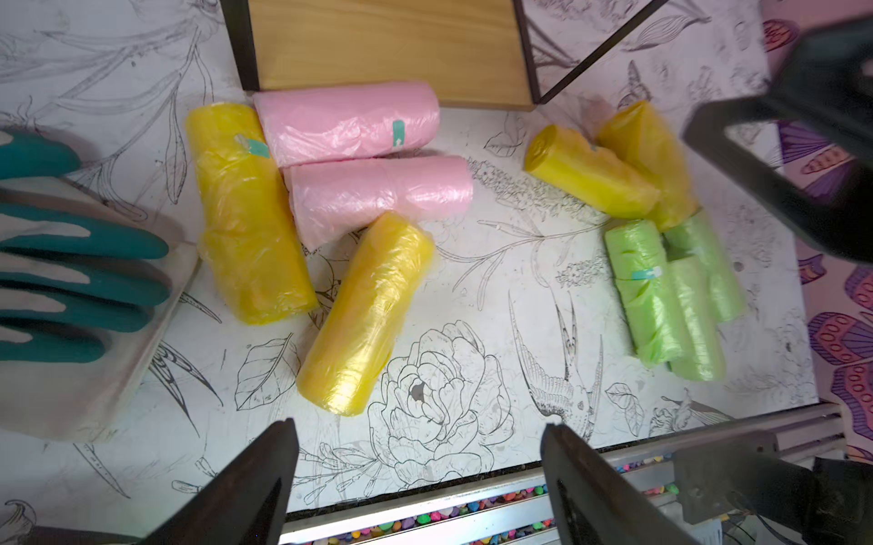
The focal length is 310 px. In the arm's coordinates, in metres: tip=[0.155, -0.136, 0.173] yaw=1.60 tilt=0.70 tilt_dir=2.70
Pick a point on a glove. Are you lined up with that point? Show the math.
Glove: pixel (71, 283)
Going straight down, the gripper lands at: (357, 372)
Offset right in the picture ≈ -0.161 m
Offset up in the picture ≈ 0.054 m
Picture right, in the arm's axes = (cos(yaw), sin(yaw)) = (cos(1.60), sin(1.60)) = (-0.029, 1.000)
Picture up, in the arm's axes = (-sin(yaw), cos(yaw)) = (-1.000, -0.029)
Move = offset right · picture right + offset up · picture up = -0.161 · (-0.029, 1.000) + 0.054 · (-1.000, -0.029) = (-0.049, -0.163) m
New position = tip + move = (0.155, -0.136) + (-0.049, -0.163) = (0.106, -0.299) m
Length of the move = √((-0.049)² + (-0.163)²) = 0.170 m
Lined up (within 0.02 m)? 0.170 ≥ 0.02, so no
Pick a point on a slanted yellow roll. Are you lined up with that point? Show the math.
Slanted yellow roll: pixel (368, 311)
Going straight down, the gripper lands at: (357, 372)
Offset right in the picture ≈ 0.006 m
Offset up in the picture ≈ 0.039 m
Picture right, in the arm's axes = (cos(yaw), sin(yaw)) = (cos(1.60), sin(1.60)) = (-0.029, 1.000)
Picture up, in the arm's axes = (-sin(yaw), cos(yaw)) = (-1.000, -0.029)
Move = offset right · picture right + offset up · picture up = 0.006 · (-0.029, 1.000) + 0.039 · (-1.000, -0.029) = (-0.039, 0.005) m
New position = tip + move = (0.155, -0.136) + (-0.039, 0.005) = (0.116, -0.131) m
Length of the move = √((-0.039)² + 0.005²) = 0.039 m
Lined up (within 0.02 m)? 0.039 ≥ 0.02, so no
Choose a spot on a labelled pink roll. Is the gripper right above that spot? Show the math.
Labelled pink roll: pixel (344, 123)
Going straight down, the gripper lands at: (357, 372)
Offset right in the picture ≈ -0.014 m
Offset up in the picture ≈ 0.170 m
Picture right, in the arm's axes = (cos(yaw), sin(yaw)) = (cos(1.60), sin(1.60)) = (-0.029, 1.000)
Picture up, in the arm's axes = (-sin(yaw), cos(yaw)) = (-1.000, -0.029)
Move = offset right · picture right + offset up · picture up = -0.014 · (-0.029, 1.000) + 0.170 · (-1.000, -0.029) = (-0.170, -0.019) m
New position = tip + move = (0.155, -0.136) + (-0.170, -0.019) = (-0.015, -0.155) m
Length of the move = √((-0.170)² + (-0.019)²) = 0.171 m
Lined up (within 0.02 m)? 0.171 ≥ 0.02, so no
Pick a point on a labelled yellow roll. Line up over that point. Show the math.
Labelled yellow roll: pixel (246, 212)
Going straight down, the gripper lands at: (357, 372)
Offset right in the picture ≈ -0.073 m
Offset up in the picture ≈ 0.097 m
Picture right, in the arm's axes = (cos(yaw), sin(yaw)) = (cos(1.60), sin(1.60)) = (-0.029, 1.000)
Picture up, in the arm's axes = (-sin(yaw), cos(yaw)) = (-1.000, -0.029)
Move = offset right · picture right + offset up · picture up = -0.073 · (-0.029, 1.000) + 0.097 · (-1.000, -0.029) = (-0.095, -0.076) m
New position = tip + move = (0.155, -0.136) + (-0.095, -0.076) = (0.060, -0.212) m
Length of the move = √((-0.095)² + (-0.076)²) = 0.122 m
Lined up before the move (within 0.02 m)? 0.122 ≥ 0.02, so no
